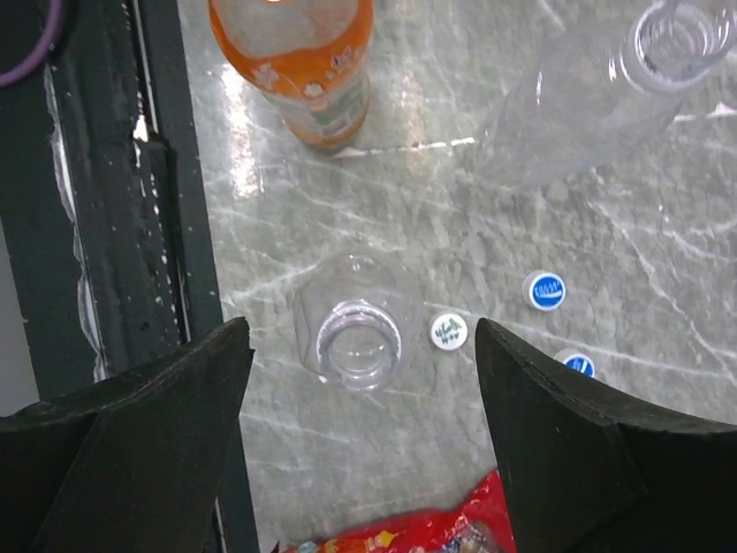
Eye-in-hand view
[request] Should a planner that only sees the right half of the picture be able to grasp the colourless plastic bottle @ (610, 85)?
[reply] yes
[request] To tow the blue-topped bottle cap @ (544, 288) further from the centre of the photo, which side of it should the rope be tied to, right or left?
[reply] right
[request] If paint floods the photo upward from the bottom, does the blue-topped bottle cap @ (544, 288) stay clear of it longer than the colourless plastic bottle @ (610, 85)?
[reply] no
